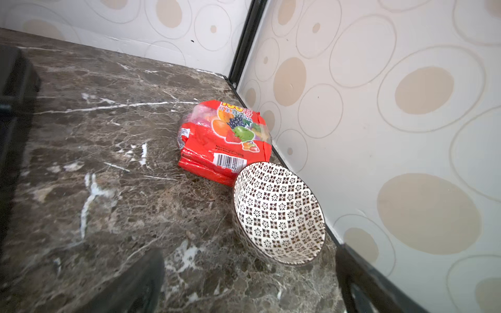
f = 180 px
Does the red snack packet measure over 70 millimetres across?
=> Yes
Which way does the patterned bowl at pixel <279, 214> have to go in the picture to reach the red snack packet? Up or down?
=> Up
